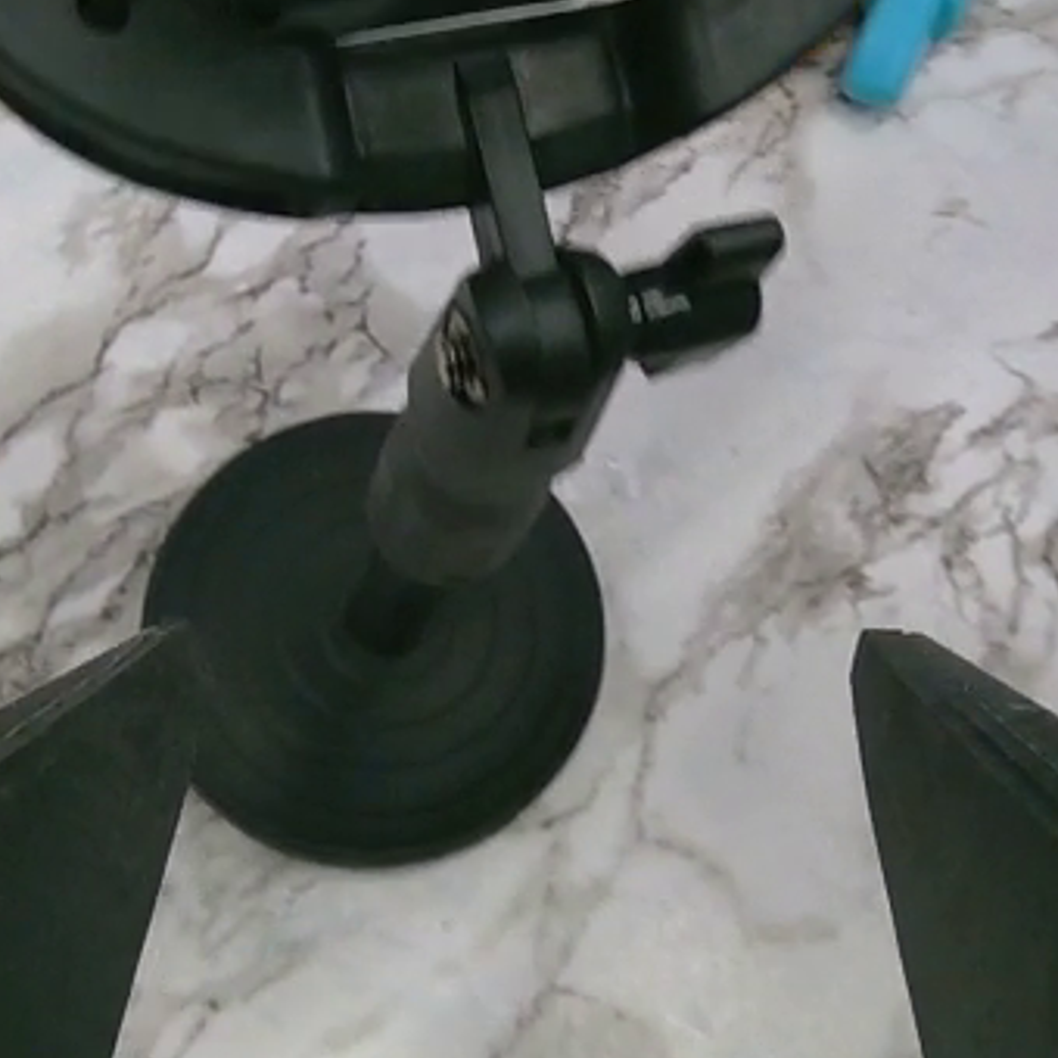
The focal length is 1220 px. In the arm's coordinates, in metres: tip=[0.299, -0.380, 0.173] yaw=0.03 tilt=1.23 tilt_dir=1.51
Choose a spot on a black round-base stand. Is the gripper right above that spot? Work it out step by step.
Black round-base stand: pixel (418, 655)
Where the gripper would land: (405, 797)
Offset right in the picture ≈ 0.001 m
Offset up in the picture ≈ 0.032 m
Picture right, in the arm's axes = (cos(yaw), sin(yaw)) = (cos(0.03), sin(0.03)) = (1.000, 0.030)
Picture up, in the arm's axes = (-sin(yaw), cos(yaw)) = (-0.030, 1.000)
Move = offset right × picture right + offset up × picture up = 0.001 × (1.000, 0.030) + 0.032 × (-0.030, 1.000) = (0.000, 0.032) m
Goal = tip + move = (0.299, -0.380) + (0.000, 0.032) = (0.299, -0.348) m
Distance to move = √(0.000² + 0.032²) = 0.032 m
Lined up (within 0.02 m)? 0.032 ≥ 0.02, so no
